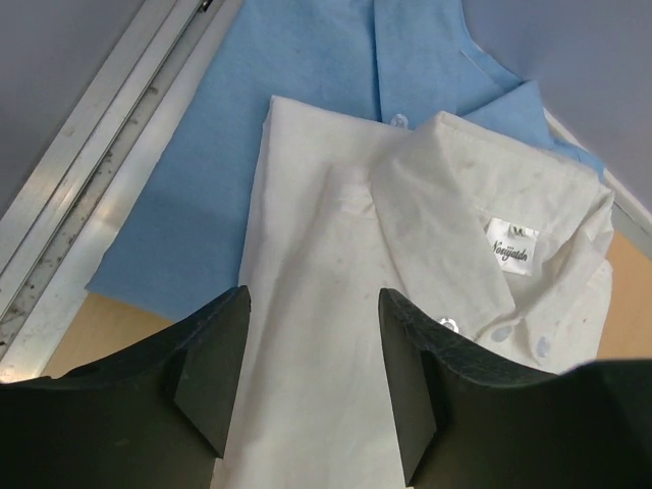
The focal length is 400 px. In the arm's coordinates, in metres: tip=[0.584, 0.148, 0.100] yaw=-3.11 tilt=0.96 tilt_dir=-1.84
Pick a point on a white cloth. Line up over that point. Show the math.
White cloth: pixel (365, 206)
Where the gripper would land: (281, 285)
Error right in the picture ≈ 0.037 m
Error up in the picture ≈ 0.038 m
Picture right, in the arm's axes = (cos(yaw), sin(yaw)) = (cos(-3.11), sin(-3.11)) = (-1.000, -0.032)
Picture up, in the arm's axes = (-sin(yaw), cos(yaw)) = (0.032, -1.000)
Move = error right × picture right + error up × picture up = 0.037 × (-1.000, -0.032) + 0.038 × (0.032, -1.000) = (-0.036, -0.039) m
Target = tip + move = (0.584, 0.148) + (-0.036, -0.039) = (0.548, 0.109) m
Length of the move = √((-0.036)² + (-0.039)²) = 0.053 m
Lined up before moving (within 0.02 m)? 0.053 ≥ 0.02, so no
